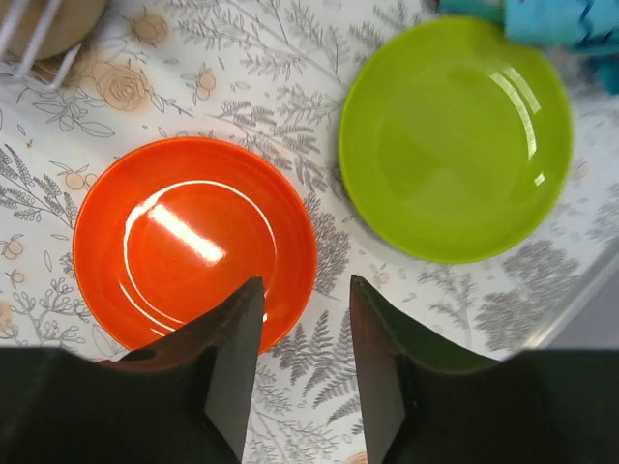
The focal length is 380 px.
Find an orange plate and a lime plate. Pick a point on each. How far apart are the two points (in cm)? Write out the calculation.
Orange plate: at (193, 242), depth ≈ 25.1 cm
Lime plate: at (455, 135), depth ≈ 25.1 cm
Gap in the image plane ≈ 18.7 cm
Depth gap = 25.1 - 25.1 = 0.0 cm
Total distance = sqrt(gap in the image plane^2 + depth gap^2) = sqrt(18.7^2 + 0.0^2) = 18.7 cm
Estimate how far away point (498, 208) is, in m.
0.260
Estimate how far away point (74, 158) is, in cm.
24.0
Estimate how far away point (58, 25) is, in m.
0.194
